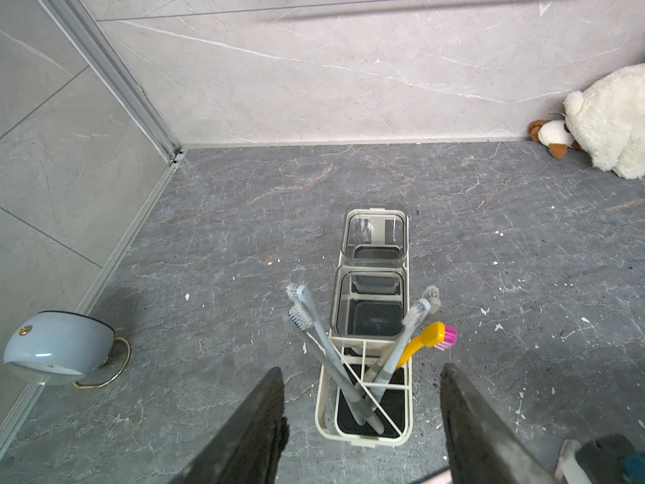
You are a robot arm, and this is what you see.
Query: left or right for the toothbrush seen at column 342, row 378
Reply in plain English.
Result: Relative to the end effector, the toothbrush seen at column 342, row 378 falls on the left.
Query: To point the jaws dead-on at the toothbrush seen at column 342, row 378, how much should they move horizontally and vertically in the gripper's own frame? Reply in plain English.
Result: The sideways and vertical offset from the gripper's axis to the toothbrush seen at column 342, row 378 is 1.7 centimeters left and 13.1 centimeters down.
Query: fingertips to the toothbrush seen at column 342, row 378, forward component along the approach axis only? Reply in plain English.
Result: In the gripper's forward direction, the gap from the tips to the toothbrush seen at column 342, row 378 measures 9.9 centimeters.
